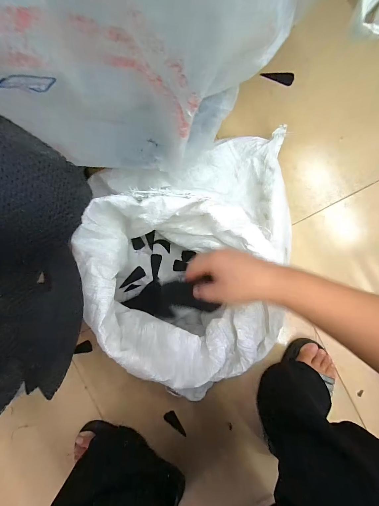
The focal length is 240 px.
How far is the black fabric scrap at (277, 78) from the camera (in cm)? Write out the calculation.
Edge pixels: (259, 76), (294, 76)
Physical size ~ 7.6 cm
Apparent size = 294 - 259 = 35 px
Depth = focal length * physical size / apparent size = 240 * 7.6 / 35 = 52.1 cm
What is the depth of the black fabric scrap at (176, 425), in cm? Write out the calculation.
Edge pixels: (169, 411), (185, 437)
Physical size ~ 6.6 cm
Apparent size = sqrt((185 - 169)**2 + (437 - 411)**2) = 31 px
Depth = focal length * physical size / apparent size = 240 * 6.6 / 31 = 51.1 cm
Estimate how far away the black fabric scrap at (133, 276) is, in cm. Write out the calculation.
Edge pixels: (141, 267), (120, 288)
Physical size ~ 6.5 cm
Apparent size = sqrt((141 - 120)**2 + (288 - 267)**2) = 30 px
Depth = focal length * physical size / apparent size = 240 * 6.5 / 30 = 52.0 cm
